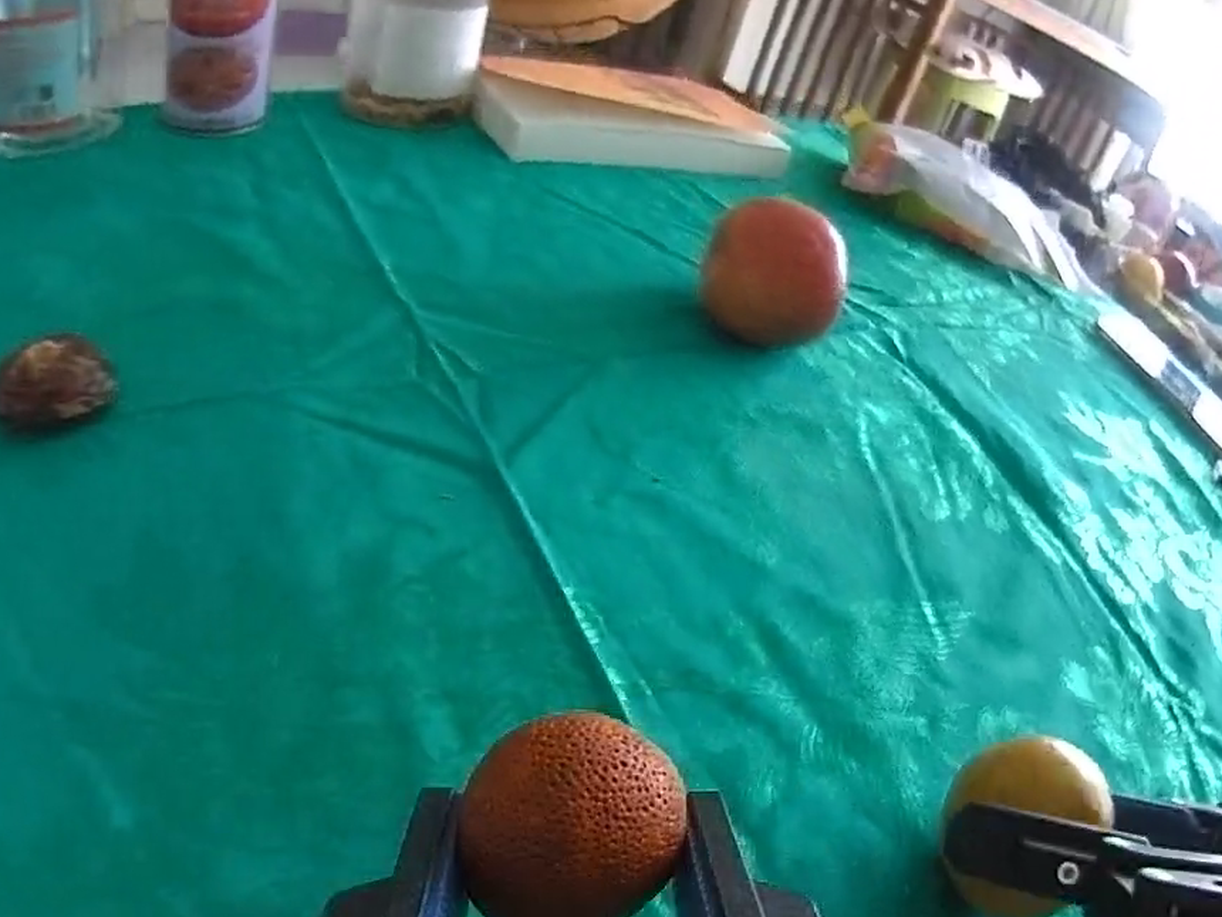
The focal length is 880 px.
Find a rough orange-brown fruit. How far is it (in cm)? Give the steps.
Location: (573, 846)
Edges: (482, 913), (652, 742)
Size in the image = sqrt((652 - 482)^2 + (913 - 742)^2) = 241 px
True size: about 3.1 cm
Distance = focal length * true size / size in the image = 880 * 3.1 / 241 = 11.3 cm
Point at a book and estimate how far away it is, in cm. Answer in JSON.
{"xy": [627, 114], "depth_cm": 48.8}
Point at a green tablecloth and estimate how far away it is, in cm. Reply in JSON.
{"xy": [151, 647], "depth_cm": 21.4}
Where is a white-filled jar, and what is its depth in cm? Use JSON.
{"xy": [424, 24], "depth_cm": 42.3}
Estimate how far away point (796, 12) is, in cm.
189.1
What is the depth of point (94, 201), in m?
0.35
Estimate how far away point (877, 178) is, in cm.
53.2
